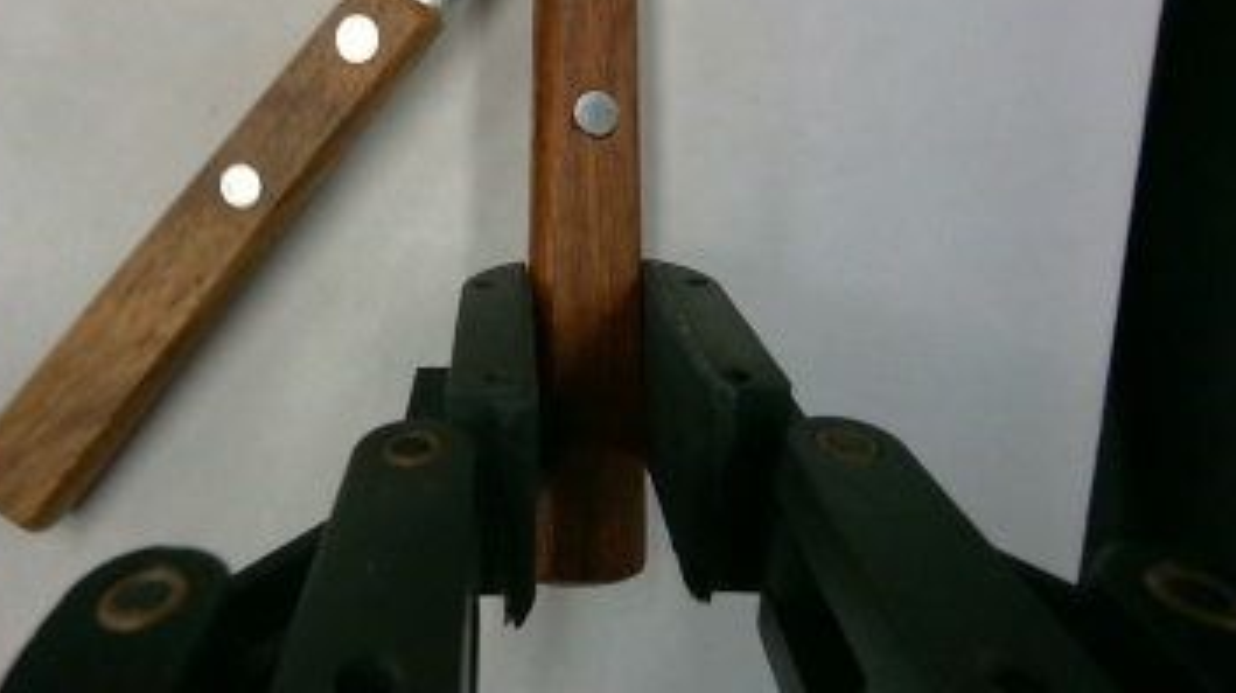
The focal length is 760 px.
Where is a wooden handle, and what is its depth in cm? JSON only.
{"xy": [43, 449], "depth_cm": 10.9}
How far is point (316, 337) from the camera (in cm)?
11.8
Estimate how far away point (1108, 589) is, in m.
0.054
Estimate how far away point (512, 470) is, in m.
0.069
